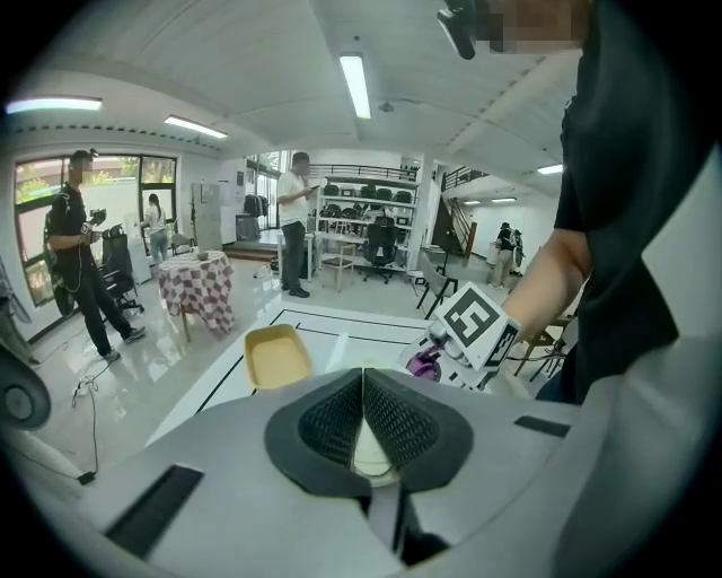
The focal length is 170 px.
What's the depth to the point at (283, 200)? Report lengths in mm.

~1735 mm

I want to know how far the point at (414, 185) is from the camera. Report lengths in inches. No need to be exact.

~130 in

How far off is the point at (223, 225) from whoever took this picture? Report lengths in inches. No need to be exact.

~154 in

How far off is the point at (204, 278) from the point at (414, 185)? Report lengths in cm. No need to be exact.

~389 cm

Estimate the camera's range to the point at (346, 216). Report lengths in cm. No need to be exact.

~351 cm

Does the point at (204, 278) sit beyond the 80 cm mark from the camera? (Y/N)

Y

